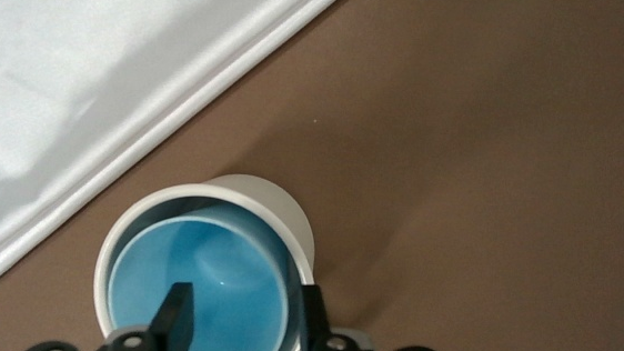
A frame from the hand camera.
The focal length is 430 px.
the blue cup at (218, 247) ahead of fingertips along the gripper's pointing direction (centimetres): 7.2
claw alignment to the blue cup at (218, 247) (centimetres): 1.9 left; 0.7 up
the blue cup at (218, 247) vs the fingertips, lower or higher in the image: higher
